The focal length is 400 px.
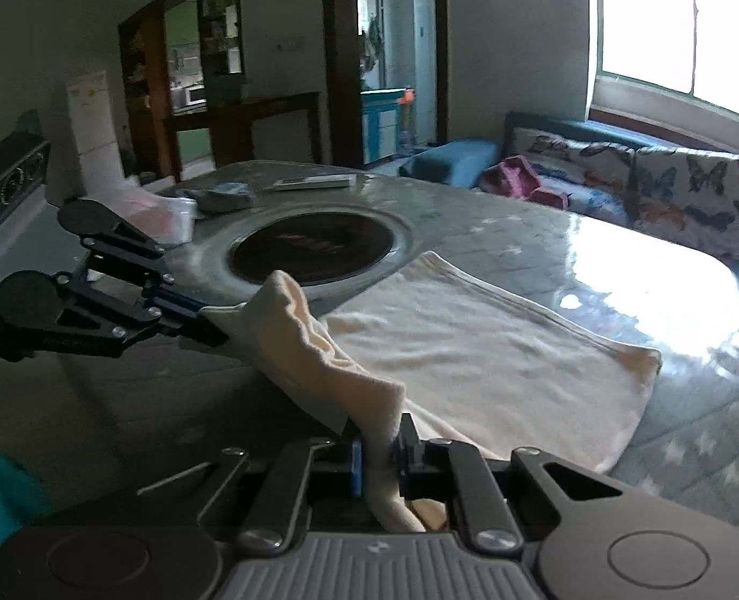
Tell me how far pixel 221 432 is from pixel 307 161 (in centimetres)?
268.9

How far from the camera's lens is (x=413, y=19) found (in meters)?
3.394

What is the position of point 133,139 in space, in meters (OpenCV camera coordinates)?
(-2.786, -1.941, 3.866)

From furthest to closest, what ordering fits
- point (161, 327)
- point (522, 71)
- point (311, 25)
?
point (311, 25) > point (522, 71) > point (161, 327)

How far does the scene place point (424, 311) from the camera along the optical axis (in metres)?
0.386

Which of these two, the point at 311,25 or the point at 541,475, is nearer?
the point at 541,475

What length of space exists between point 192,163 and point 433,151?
3.092m

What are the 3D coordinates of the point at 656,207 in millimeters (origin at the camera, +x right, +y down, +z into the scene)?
(1277, -442, 1425)

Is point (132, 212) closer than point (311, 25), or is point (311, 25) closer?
point (132, 212)

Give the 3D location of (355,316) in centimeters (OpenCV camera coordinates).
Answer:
(-1.3, 1.5, 37.6)

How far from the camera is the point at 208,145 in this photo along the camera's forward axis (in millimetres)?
3526

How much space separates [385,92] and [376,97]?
0.156 metres

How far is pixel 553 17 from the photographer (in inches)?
58.02

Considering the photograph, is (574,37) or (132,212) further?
(574,37)

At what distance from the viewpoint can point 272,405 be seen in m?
0.298

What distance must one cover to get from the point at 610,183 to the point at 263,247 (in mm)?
1656

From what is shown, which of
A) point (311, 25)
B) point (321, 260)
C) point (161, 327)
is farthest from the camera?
point (311, 25)

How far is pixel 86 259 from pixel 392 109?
3.614 metres

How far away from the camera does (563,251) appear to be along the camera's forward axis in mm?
509

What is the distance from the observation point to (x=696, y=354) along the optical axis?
315mm

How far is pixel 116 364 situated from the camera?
34.5 centimetres

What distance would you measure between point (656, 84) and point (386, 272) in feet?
8.678

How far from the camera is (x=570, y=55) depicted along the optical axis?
153.5 cm
